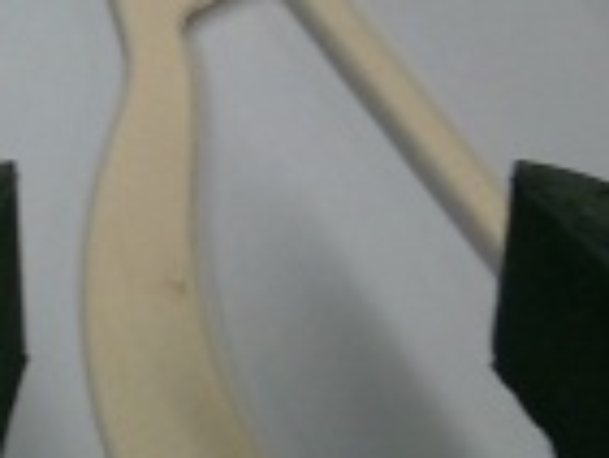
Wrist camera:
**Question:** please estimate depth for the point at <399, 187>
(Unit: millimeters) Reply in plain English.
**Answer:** Estimated at 154 mm.

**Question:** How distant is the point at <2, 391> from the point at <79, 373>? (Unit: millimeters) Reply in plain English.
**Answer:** Straight line: 52 mm.

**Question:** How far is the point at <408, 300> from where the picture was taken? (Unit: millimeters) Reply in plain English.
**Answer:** Maybe 146 mm.

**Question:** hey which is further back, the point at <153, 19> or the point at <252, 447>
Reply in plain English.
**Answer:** The point at <153, 19> is further.

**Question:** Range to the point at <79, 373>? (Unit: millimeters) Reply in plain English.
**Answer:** The depth is 139 mm.

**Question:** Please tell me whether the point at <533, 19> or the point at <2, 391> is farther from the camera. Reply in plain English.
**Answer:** The point at <533, 19> is deeper.

